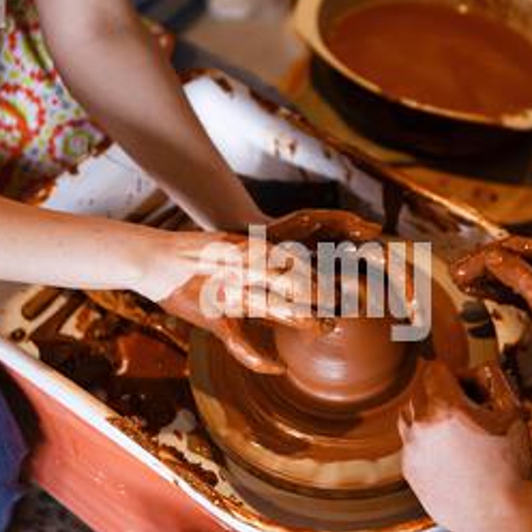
> Next, the distance between the white splash pan seen at <125, 191> and the surface at <108, 3>. (in m) Use a full sentence.
The distance from the white splash pan seen at <125, 191> to the surface at <108, 3> is 0.18 m.
> Next, the distance between the surface at <104, 84> and the pottery wheel seen at <316, 425>. (in m) Use a full sentence.
A string stretched from the surface at <104, 84> to the pottery wheel seen at <316, 425> would measure 0.35 m.
> The white splash pan is less than 0.6 m from camera, true? Write 1 for yes and 0 for no.
0
> In this image, is the pottery wheel over 0.9 m away from the camera? Write 1 for yes and 0 for no.
1
> what depth is the surface at <108, 3> at
(in m) Use a full sentence.
From the viewpoint of this photo, the surface at <108, 3> is 1.21 m away.
> Report the depth value at the surface at <127, 119>. (in m) Use a full sentence.
From the look of it, the surface at <127, 119> is 1.23 m from the camera.
